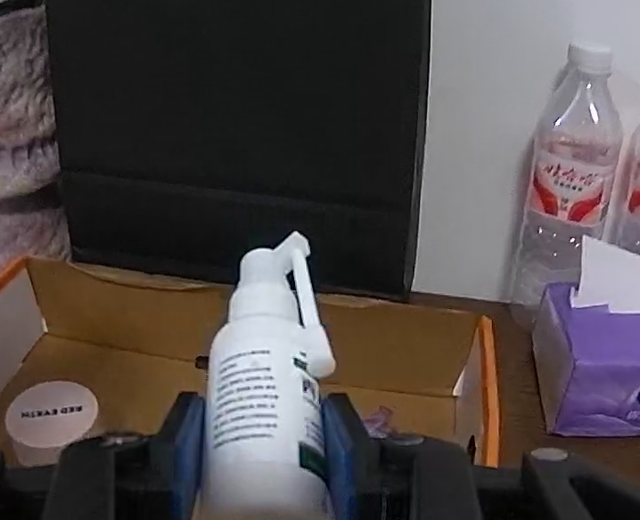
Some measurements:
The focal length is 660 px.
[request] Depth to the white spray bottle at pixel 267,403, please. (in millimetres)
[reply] 130
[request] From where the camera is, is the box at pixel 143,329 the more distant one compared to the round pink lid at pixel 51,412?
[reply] yes
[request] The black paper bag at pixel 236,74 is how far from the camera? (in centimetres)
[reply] 38.8
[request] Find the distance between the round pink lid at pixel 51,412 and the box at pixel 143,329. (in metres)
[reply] 0.121
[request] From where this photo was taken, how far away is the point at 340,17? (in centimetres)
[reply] 35.6
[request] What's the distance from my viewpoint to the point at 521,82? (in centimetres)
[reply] 46.8
